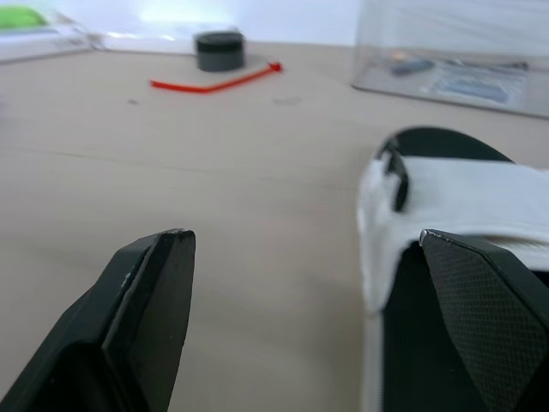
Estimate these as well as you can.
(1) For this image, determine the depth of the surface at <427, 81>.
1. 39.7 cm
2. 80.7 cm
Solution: 1. 39.7 cm
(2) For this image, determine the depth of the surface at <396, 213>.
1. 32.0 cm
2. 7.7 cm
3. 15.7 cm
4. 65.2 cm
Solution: 3. 15.7 cm
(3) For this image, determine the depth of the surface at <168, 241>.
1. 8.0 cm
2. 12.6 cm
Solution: 1. 8.0 cm
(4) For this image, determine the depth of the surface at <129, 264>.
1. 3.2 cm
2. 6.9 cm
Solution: 2. 6.9 cm
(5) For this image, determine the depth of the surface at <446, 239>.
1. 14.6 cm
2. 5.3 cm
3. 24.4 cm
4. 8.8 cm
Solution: 4. 8.8 cm
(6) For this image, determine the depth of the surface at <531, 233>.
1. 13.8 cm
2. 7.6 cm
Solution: 1. 13.8 cm
